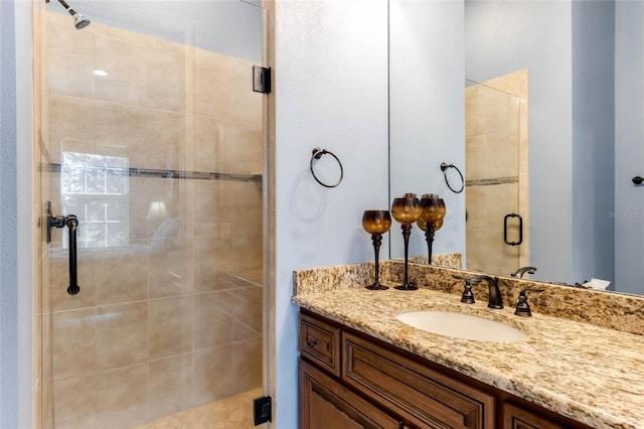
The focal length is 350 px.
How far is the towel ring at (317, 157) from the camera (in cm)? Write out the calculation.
Edges: (326, 149), (326, 188)
Physical size ≈ 16.0 cm
Size in pixels = 188 − 149 = 39 px
Distance = focal length × physical size / size in pixels = 350 × 16.0 / 39 = 143.6 cm
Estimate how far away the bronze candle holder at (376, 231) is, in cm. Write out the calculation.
Edges: (376, 209), (376, 290)
Physical size ≈ 33.5 cm
Size in pixels = 290 − 209 = 81 px
Distance = focal length × physical size / size in pixels = 350 × 33.5 / 81 = 144.8 cm
